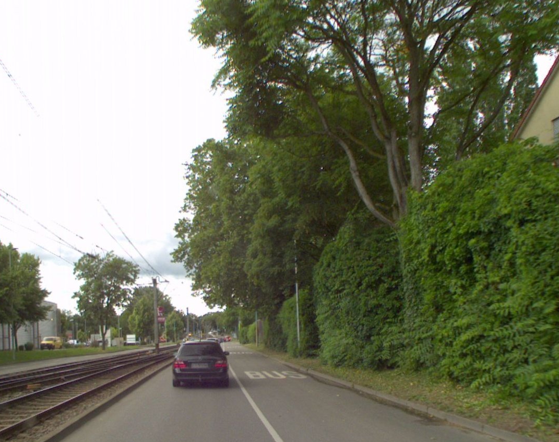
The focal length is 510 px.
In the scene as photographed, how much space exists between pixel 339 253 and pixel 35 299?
47373 millimetres

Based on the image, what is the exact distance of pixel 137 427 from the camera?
7.79m

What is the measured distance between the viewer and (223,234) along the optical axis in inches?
1769

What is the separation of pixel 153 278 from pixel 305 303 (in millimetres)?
25269

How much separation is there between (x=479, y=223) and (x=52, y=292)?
56.0m

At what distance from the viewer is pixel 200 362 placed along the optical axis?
1406 cm

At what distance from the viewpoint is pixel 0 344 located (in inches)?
2529

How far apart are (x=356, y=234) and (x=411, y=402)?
8.53 m

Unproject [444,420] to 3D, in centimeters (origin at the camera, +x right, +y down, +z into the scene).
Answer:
(291, 354, 925)

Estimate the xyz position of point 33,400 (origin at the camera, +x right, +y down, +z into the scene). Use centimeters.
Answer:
(-620, 434, 1134)

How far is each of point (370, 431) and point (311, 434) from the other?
40.9 inches

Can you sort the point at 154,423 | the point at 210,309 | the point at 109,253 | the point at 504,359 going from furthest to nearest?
1. the point at 109,253
2. the point at 210,309
3. the point at 504,359
4. the point at 154,423

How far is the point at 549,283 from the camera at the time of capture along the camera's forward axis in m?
8.52

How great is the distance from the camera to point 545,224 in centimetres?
847

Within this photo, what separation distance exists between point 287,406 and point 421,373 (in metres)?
5.05

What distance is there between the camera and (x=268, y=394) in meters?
12.8

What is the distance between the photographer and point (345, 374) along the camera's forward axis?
1652 cm

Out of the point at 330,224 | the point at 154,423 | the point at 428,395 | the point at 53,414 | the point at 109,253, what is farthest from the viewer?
the point at 109,253

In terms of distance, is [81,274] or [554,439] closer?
[554,439]

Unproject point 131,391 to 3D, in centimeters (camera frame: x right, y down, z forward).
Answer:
(-426, 472, 1349)

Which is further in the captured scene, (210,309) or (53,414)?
(210,309)

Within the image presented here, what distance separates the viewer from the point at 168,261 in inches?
1692
